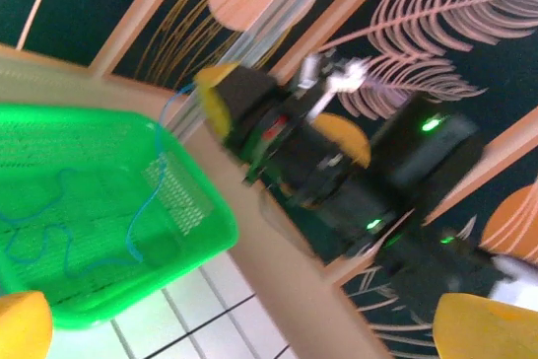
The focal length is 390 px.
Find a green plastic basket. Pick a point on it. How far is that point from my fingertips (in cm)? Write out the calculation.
Where the fingertips would meet: at (241, 311), depth ≈ 9.4 cm
Green plastic basket: at (28, 157), depth ≈ 49.4 cm
Ahead = object depth - fingertip depth = 49.4 - 9.4 = 40.0 cm
Right of the fingertips ≈ -26.6 cm
Down from the fingertips ≈ -5.0 cm
Total distance = √(ahead² + right² + down²) = √(40.0² + (-26.6)² + (-5.0)²) = 48.3 cm
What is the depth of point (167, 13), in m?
0.595
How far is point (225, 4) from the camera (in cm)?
65.2
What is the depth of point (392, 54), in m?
0.645
